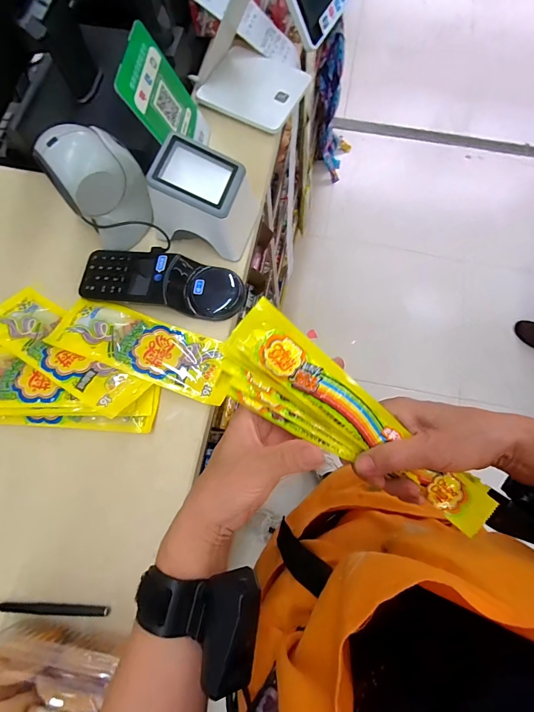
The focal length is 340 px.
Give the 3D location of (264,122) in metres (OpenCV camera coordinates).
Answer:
(-0.004, -0.370, 0.546)

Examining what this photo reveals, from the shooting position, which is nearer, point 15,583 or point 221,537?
point 221,537

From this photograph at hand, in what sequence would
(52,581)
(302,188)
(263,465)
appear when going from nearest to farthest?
(263,465) < (52,581) < (302,188)

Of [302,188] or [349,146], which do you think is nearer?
[302,188]

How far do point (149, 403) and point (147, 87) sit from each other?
1.309 ft

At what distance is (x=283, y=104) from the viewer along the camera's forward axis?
0.555 m

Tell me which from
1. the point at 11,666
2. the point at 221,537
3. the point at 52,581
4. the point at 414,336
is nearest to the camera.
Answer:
the point at 221,537

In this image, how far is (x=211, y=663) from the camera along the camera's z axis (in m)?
0.224

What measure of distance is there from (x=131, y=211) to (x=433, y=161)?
1.737 m

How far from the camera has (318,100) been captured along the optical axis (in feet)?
4.228

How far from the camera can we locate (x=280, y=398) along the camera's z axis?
0.905 feet

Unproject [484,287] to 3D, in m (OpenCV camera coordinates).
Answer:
(0.882, -0.279, 1.400)

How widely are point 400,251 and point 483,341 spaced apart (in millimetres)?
511

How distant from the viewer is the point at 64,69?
1.593 ft

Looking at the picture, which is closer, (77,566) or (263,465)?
(263,465)

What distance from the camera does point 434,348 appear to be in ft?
4.993

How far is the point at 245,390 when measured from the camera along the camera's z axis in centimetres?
27.0

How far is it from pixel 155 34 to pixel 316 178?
119.8 centimetres

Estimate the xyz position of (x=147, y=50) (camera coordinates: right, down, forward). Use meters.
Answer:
(-0.151, -0.384, 0.434)

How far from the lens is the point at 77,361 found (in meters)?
0.424

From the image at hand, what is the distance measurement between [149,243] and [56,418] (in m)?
0.266

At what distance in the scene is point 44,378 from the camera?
16.40 inches

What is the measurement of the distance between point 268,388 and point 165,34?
22.85 inches
